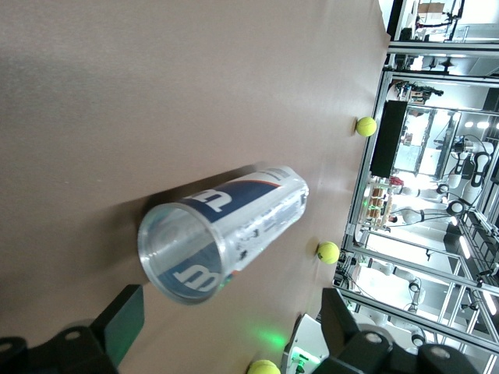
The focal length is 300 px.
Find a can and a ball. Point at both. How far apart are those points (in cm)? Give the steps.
Can: pixel (198, 239), depth ~ 22.7 cm
Ball: pixel (366, 126), depth ~ 103.8 cm
Offset in the image plane ~ 50.6 cm
Depth offset = 103.8 - 22.7 = 81.1 cm
Total distance = sqrt(offset in the image plane**2 + depth offset**2) = sqrt(50.6**2 + 81.1**2) = 95.6 cm
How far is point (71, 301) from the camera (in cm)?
18.5
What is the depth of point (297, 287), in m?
0.793
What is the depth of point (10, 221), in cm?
14.4
